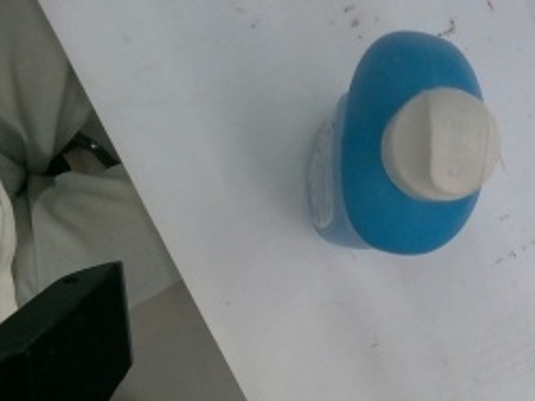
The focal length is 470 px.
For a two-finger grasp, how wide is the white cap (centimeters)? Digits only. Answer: 3.3
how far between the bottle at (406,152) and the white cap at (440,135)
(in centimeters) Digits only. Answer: 1.1
